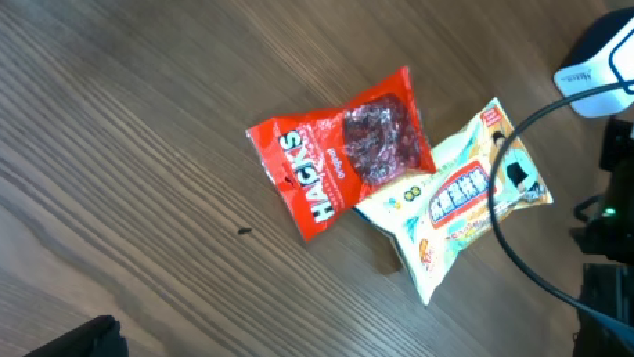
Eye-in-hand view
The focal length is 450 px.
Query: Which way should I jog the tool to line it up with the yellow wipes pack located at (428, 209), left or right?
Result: right
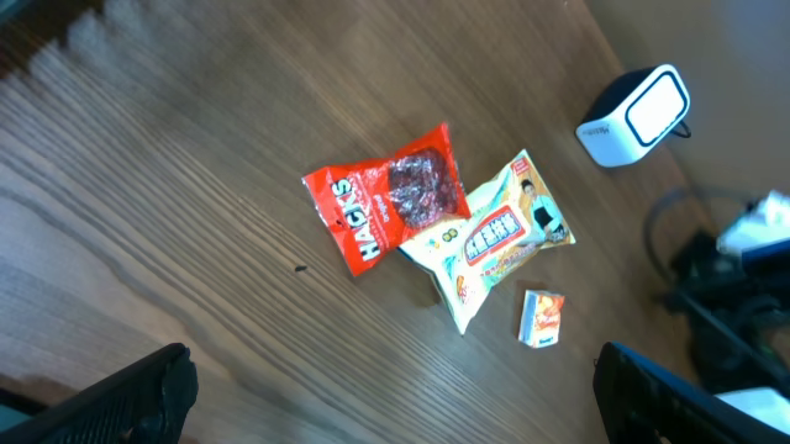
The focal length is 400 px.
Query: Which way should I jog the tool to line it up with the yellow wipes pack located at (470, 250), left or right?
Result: right
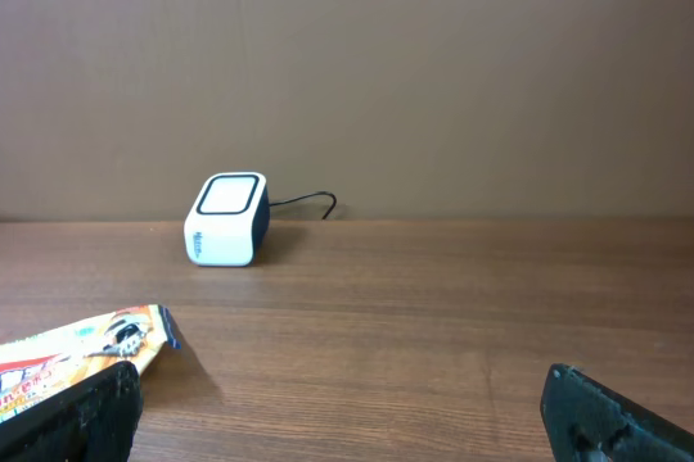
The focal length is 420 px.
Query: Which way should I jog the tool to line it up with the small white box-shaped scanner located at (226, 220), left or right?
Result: left
